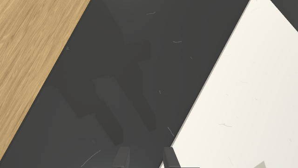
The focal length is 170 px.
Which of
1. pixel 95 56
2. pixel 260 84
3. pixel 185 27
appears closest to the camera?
pixel 95 56

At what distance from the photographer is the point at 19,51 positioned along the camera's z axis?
2.791ft

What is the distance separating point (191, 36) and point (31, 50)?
94.1 cm

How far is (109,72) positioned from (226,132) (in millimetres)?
141

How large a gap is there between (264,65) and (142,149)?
18.3cm

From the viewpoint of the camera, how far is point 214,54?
19.5 centimetres

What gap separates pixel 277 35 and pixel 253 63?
0.06 meters

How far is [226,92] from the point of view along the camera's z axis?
0.19 meters

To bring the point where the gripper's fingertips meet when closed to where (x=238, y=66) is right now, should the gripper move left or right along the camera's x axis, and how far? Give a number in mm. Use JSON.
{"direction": "right", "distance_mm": 106}

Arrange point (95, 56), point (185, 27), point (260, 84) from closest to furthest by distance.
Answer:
point (95, 56) < point (185, 27) < point (260, 84)

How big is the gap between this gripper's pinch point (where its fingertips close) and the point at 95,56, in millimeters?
93

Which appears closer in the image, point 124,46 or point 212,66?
point 124,46

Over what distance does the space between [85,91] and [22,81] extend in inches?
35.51

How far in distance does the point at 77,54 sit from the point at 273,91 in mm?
235

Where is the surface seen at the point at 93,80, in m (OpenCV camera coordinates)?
(-0.047, -0.003, 0.147)

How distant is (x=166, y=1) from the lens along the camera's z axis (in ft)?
0.58

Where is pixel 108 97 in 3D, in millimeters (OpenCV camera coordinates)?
(-35, 12, 151)

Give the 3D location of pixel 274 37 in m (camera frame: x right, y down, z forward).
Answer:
(0.165, -0.060, 0.228)

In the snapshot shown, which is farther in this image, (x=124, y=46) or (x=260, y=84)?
(x=260, y=84)

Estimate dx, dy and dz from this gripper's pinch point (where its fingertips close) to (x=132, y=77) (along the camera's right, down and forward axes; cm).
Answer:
(-1.3, -6.3, 2.0)

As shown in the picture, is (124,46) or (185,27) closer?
(124,46)

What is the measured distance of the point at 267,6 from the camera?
0.23m

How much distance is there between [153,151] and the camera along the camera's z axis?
6.36 inches

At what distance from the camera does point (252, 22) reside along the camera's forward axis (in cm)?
21.6

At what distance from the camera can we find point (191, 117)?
175 millimetres

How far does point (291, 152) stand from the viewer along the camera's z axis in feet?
0.74
